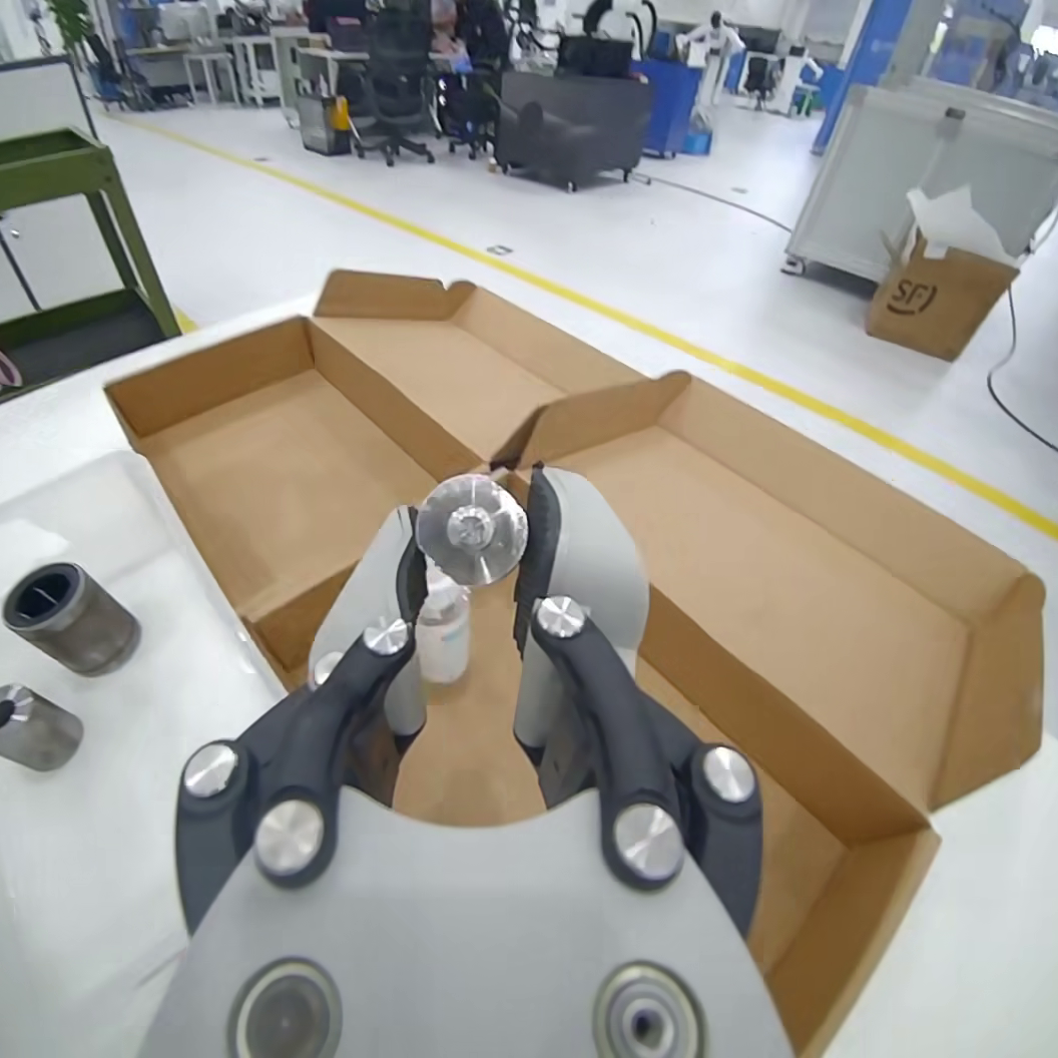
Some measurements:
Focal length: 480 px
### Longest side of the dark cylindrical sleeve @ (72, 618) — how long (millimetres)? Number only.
83

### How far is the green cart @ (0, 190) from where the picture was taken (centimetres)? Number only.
58.9

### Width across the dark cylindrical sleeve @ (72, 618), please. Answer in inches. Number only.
2.1

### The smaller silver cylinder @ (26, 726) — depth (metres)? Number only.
0.259

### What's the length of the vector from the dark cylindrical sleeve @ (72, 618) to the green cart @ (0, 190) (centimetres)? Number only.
70.8

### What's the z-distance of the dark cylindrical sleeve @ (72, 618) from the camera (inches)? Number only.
11.3

